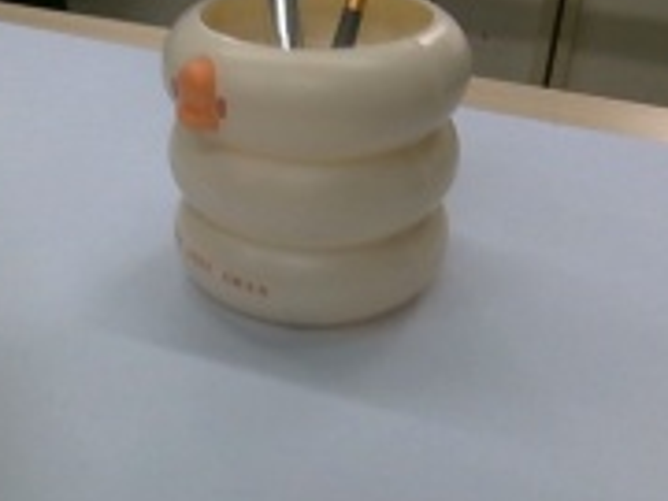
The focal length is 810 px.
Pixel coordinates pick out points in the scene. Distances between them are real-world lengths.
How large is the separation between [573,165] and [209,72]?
223mm

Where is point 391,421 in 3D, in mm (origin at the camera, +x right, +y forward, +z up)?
(17, 249, -52)

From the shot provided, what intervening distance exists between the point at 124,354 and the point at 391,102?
0.12 m

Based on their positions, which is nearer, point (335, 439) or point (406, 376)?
point (335, 439)

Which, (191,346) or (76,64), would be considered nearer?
(191,346)

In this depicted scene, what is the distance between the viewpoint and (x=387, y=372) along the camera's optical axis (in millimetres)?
267

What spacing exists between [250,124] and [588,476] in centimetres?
14.0

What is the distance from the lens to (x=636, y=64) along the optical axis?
4.893 feet

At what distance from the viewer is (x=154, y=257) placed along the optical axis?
0.32 metres

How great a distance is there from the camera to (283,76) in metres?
0.23

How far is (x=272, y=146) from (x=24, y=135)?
0.22m

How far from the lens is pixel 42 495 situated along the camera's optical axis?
0.22m

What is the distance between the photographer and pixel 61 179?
0.37 meters

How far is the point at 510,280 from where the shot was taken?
0.32m

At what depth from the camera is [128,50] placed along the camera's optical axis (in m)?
0.52

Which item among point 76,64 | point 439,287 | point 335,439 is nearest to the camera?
point 335,439

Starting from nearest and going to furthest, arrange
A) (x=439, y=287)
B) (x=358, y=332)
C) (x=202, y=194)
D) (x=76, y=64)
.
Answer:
(x=202, y=194)
(x=358, y=332)
(x=439, y=287)
(x=76, y=64)

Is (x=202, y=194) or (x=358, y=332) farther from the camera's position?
(x=358, y=332)

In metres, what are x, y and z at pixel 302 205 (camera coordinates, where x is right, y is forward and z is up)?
(-0.011, 0.252, 0.014)

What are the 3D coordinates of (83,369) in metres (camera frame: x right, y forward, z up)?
(-0.084, 0.261, -0.040)

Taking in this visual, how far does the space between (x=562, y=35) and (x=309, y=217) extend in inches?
54.17

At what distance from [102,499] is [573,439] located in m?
0.14

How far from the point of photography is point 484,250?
0.34m
